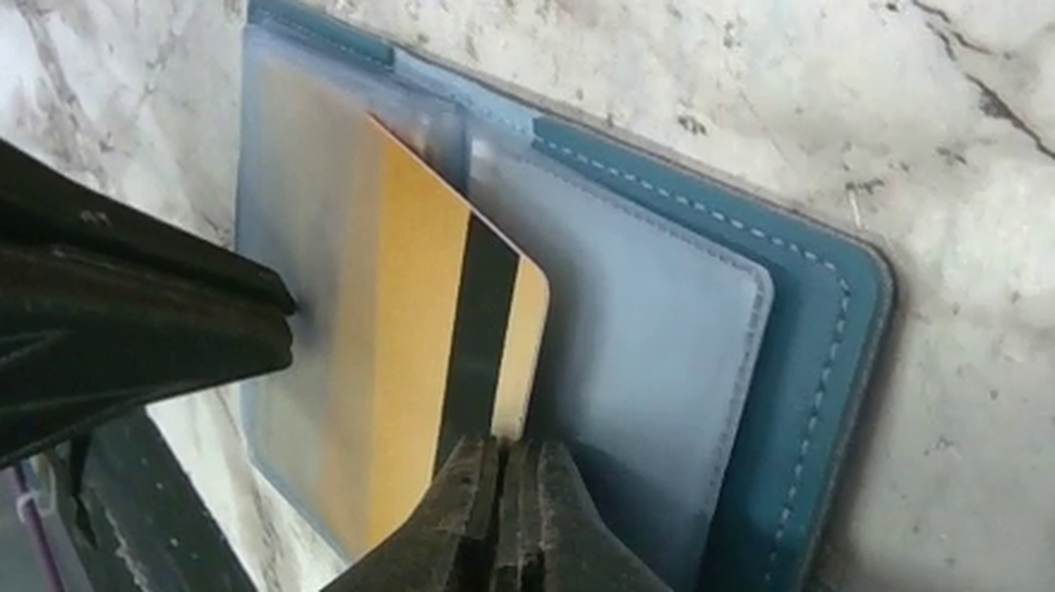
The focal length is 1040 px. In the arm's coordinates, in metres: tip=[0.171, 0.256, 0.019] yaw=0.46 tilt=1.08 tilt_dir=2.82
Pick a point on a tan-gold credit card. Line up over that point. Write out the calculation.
Tan-gold credit card: pixel (416, 286)
Going straight down, the gripper lands at: (571, 442)
Gap right in the picture ≈ -0.029 m
Gap up in the picture ≈ 0.021 m
Picture right, in the arm's axes = (cos(yaw), sin(yaw)) = (cos(0.46), sin(0.46)) = (0.896, 0.444)
Picture up, in the arm's axes = (-sin(yaw), cos(yaw)) = (-0.444, 0.896)
Move = gap right × picture right + gap up × picture up = -0.029 × (0.896, 0.444) + 0.021 × (-0.444, 0.896) = (-0.035, 0.006) m
New position = tip + move = (0.171, 0.256) + (-0.035, 0.006) = (0.136, 0.262) m
Distance to move = √((-0.035)² + 0.006²) = 0.036 m
Lined up before moving (within 0.02 m)? 0.036 ≥ 0.02, so no
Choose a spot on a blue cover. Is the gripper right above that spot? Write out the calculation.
Blue cover: pixel (833, 274)
Going straight down, the gripper lands at: (571, 442)
Gap right in the picture ≈ 0.049 m
Gap up in the picture ≈ 0.031 m
Picture right, in the arm's axes = (cos(yaw), sin(yaw)) = (cos(0.46), sin(0.46)) = (0.896, 0.444)
Picture up, in the arm's axes = (-sin(yaw), cos(yaw)) = (-0.444, 0.896)
Move = gap right × picture right + gap up × picture up = 0.049 × (0.896, 0.444) + 0.031 × (-0.444, 0.896) = (0.030, 0.050) m
New position = tip + move = (0.171, 0.256) + (0.030, 0.050) = (0.201, 0.306) m
Distance to move = √(0.030² + 0.050²) = 0.058 m
Lined up (within 0.02 m)? 0.058 ≥ 0.02, so no
